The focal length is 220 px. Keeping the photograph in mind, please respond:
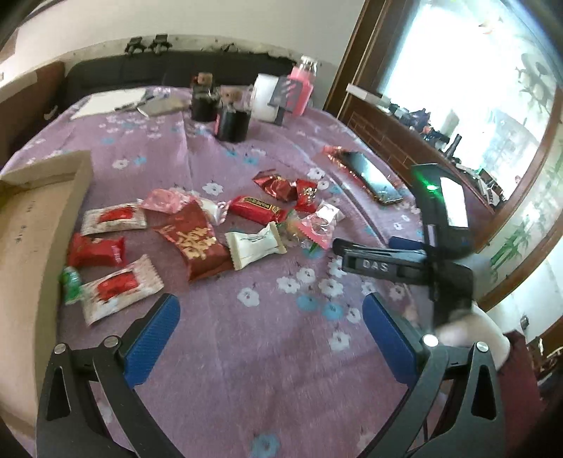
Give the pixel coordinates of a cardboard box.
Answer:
[33,226]

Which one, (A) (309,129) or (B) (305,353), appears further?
(A) (309,129)

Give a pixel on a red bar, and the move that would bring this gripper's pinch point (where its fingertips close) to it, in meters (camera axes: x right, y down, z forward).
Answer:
(256, 209), offset (-0.016, -0.059, 0.099)

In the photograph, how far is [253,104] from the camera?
17.19 inches

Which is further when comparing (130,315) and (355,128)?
(355,128)

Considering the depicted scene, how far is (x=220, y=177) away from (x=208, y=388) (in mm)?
240

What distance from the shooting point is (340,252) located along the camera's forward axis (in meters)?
0.23

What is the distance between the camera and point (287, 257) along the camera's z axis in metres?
0.22

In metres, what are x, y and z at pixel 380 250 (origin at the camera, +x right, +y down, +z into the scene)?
(0.096, 0.016, 0.174)

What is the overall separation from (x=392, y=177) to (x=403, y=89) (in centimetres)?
124.2

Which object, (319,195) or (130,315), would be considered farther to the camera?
(319,195)

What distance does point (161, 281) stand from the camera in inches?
6.15

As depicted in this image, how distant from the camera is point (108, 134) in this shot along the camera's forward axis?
0.28 meters

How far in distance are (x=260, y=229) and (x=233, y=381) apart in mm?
154

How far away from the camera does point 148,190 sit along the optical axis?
22.6cm

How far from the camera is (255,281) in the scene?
0.19 metres

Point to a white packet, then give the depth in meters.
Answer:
(255, 245), 0.202 meters

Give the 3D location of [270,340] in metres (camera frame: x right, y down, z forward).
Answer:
(0.000, 0.086, 0.157)

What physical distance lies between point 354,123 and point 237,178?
124.9cm

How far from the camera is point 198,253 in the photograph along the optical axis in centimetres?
17.3
